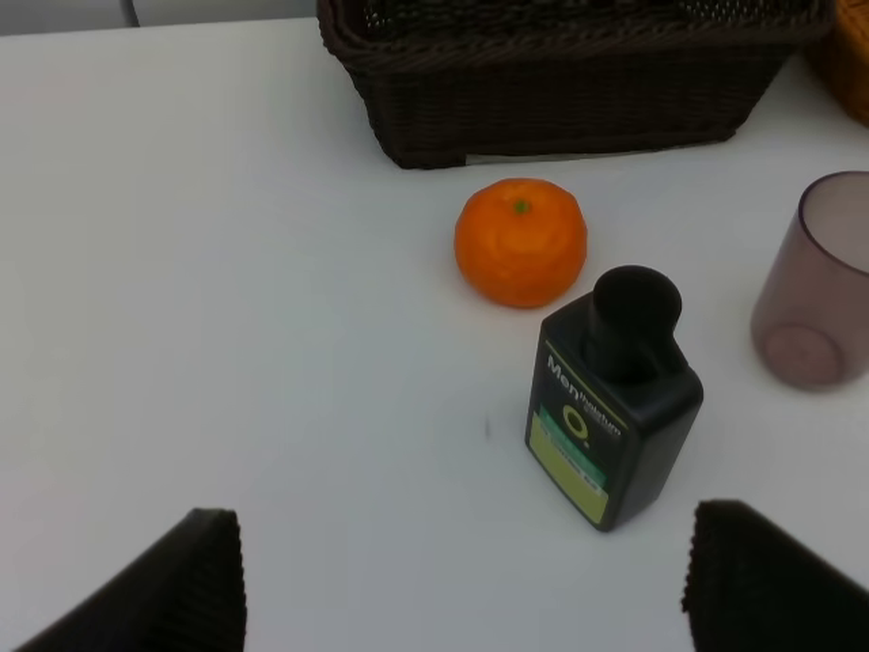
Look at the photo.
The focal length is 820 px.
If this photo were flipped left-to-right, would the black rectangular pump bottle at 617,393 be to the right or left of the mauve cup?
right

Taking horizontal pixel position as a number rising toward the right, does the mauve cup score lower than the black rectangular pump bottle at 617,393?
no

